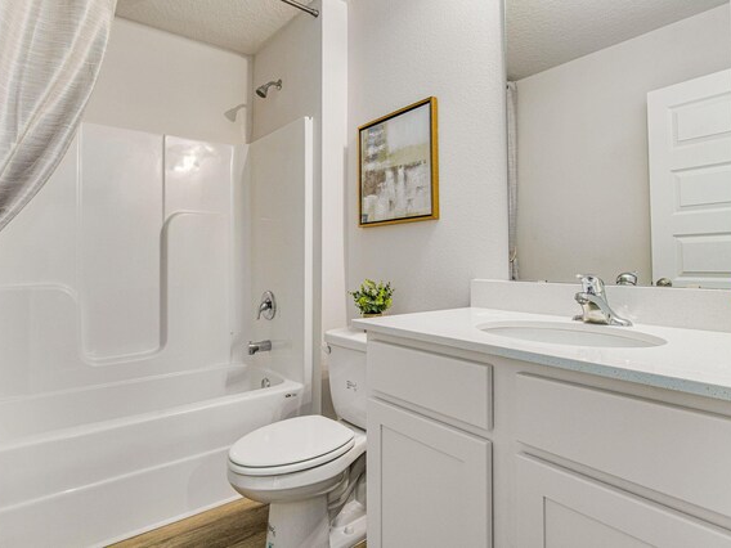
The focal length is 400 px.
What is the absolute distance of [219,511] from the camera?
165 cm

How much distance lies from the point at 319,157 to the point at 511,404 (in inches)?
60.8

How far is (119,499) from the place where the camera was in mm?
1451

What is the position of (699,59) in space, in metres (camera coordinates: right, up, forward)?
(0.84, 0.54, 1.03)

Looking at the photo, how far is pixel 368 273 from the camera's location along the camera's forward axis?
1961mm

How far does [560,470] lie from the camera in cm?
73

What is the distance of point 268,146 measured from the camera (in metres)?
2.27

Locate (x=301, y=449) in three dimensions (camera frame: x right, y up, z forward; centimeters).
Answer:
(-21, -58, 131)

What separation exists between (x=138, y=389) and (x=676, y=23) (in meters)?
2.55

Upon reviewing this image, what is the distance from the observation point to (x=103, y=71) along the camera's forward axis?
216cm

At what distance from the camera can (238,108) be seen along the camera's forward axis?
2.66 meters

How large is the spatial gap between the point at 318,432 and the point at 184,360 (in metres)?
1.14

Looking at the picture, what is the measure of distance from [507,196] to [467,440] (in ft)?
2.94

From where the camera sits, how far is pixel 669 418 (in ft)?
1.97

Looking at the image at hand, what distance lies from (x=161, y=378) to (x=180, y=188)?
1.06 metres

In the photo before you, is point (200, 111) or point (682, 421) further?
point (200, 111)

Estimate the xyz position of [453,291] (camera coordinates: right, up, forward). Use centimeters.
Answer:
(34, -7, 157)

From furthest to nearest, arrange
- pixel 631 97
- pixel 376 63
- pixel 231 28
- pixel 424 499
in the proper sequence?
pixel 231 28 → pixel 376 63 → pixel 631 97 → pixel 424 499

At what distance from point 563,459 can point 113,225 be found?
222cm

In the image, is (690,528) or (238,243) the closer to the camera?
(690,528)

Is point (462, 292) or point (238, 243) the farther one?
point (238, 243)

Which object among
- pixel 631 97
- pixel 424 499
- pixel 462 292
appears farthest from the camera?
pixel 462 292

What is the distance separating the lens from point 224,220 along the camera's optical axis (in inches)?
94.5
